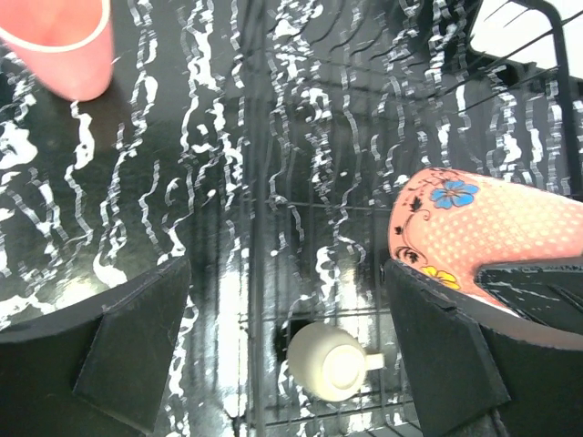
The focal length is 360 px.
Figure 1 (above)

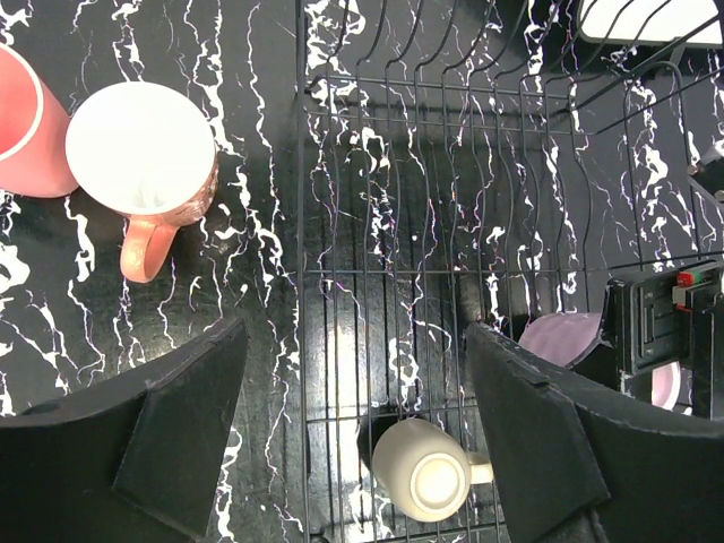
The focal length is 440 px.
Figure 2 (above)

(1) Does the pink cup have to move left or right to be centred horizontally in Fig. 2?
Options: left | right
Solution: right
